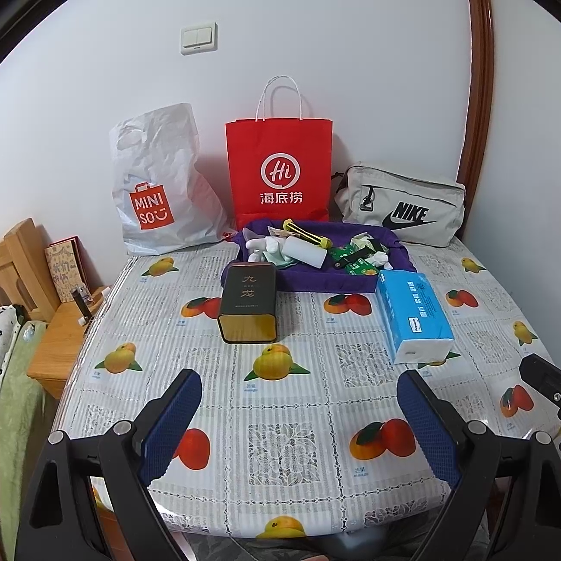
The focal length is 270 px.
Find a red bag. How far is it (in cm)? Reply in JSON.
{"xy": [279, 173], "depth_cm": 53.3}
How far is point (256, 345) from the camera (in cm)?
38.5
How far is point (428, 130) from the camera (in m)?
0.603
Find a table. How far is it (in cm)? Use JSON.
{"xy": [304, 414], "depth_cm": 30.2}
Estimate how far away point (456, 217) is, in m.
0.591
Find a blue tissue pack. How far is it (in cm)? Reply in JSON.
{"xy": [416, 317], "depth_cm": 34.9}
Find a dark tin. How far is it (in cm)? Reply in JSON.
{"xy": [249, 304], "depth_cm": 35.5}
